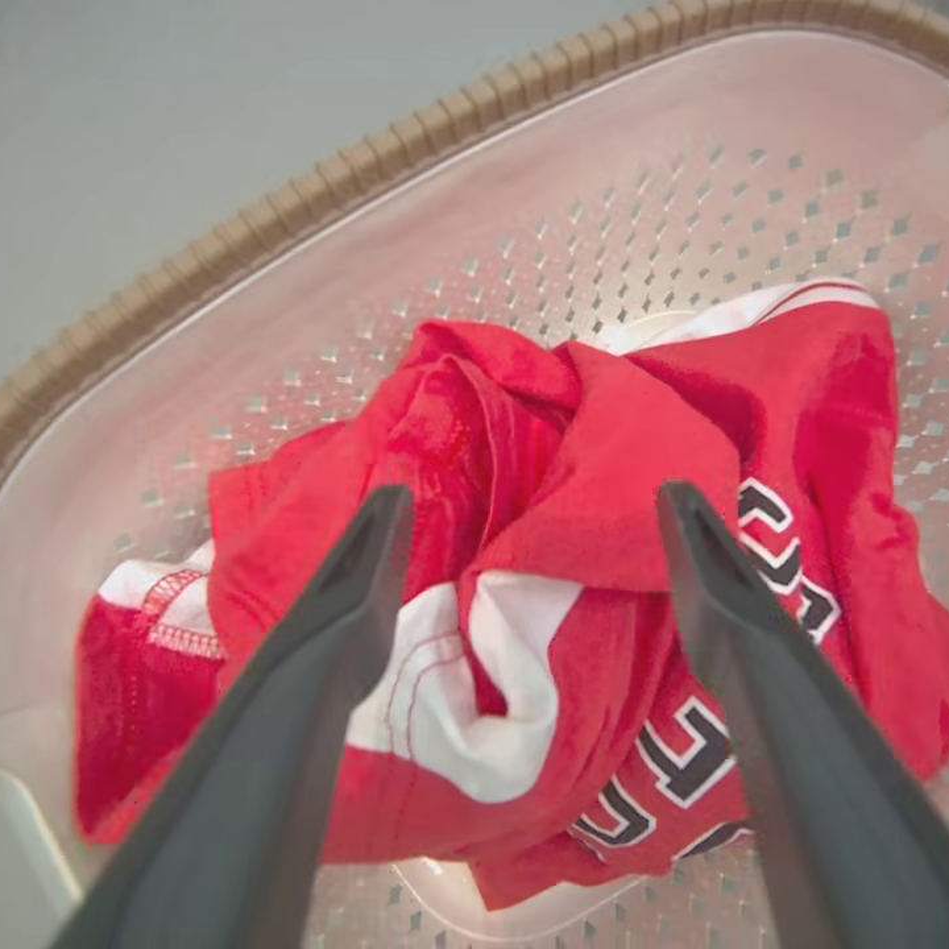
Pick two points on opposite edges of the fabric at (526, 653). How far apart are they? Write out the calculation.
Real span ≈ 17.6 cm
Edge pixels: (458, 325), (574, 881)
Span in pixels = sqrt((574 - 458)^2 + (881 - 325)^2) = 568 px
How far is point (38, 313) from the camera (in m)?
0.312
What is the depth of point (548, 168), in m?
0.186
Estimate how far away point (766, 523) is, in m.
0.176
